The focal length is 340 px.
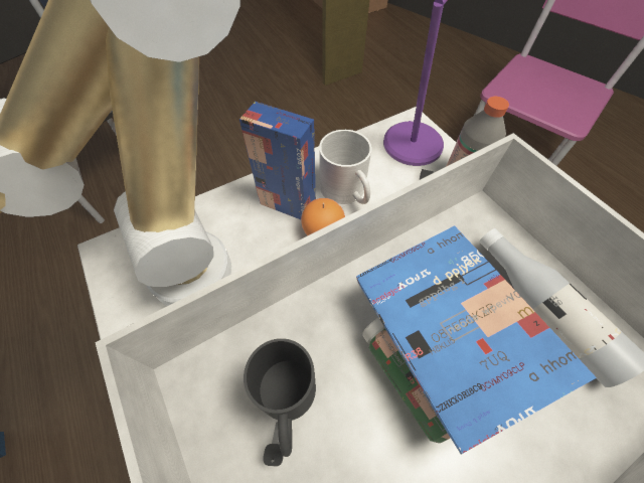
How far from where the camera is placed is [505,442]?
1.325 feet

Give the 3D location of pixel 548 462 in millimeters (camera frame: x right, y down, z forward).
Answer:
(260, 253, 394)

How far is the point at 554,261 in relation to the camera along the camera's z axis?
1.742 feet

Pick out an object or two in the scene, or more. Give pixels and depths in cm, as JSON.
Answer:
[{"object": "mug", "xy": [344, 176], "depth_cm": 53.3}, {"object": "key", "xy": [273, 451], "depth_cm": 38.4}, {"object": "bottle", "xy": [569, 314], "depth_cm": 43.0}, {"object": "box", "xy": [281, 157], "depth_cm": 46.5}]

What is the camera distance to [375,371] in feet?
1.460

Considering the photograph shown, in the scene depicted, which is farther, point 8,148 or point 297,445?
point 297,445

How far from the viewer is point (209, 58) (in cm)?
240.2

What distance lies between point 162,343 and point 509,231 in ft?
1.752

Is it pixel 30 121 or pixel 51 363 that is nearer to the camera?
pixel 30 121

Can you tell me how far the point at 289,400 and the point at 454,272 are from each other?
0.836 ft

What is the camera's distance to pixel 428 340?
0.374 meters

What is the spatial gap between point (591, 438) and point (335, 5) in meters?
2.115

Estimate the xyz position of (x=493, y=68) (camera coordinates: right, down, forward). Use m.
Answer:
(1.168, -1.175, 2.344)

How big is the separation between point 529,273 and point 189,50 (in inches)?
18.41

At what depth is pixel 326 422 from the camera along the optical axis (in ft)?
1.361

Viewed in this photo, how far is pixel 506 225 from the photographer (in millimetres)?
565

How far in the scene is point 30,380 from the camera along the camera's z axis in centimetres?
129.2

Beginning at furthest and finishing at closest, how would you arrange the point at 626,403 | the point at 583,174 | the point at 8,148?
the point at 583,174, the point at 626,403, the point at 8,148
